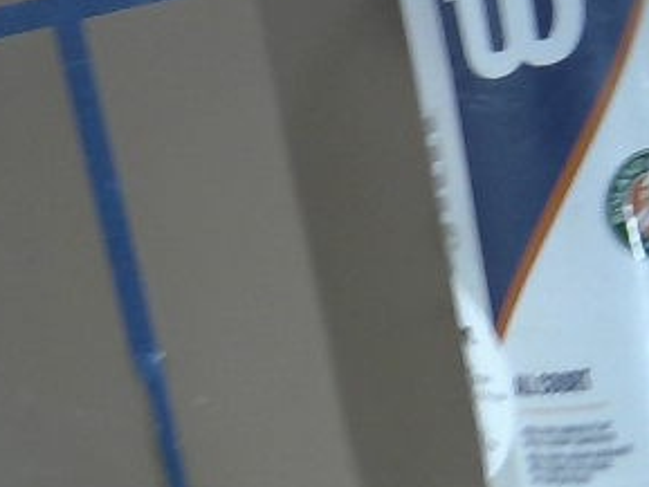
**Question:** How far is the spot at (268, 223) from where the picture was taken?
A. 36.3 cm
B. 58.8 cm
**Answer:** A

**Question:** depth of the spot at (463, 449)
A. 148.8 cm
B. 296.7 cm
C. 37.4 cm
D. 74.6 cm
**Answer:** C

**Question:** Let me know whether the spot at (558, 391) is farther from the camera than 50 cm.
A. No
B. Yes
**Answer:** A

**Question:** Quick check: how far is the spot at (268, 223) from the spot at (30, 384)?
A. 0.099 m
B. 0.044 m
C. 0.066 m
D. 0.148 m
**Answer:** A

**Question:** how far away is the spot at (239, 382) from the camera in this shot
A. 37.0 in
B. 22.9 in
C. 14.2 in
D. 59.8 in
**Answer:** C

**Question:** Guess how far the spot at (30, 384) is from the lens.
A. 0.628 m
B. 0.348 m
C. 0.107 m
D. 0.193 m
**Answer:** B

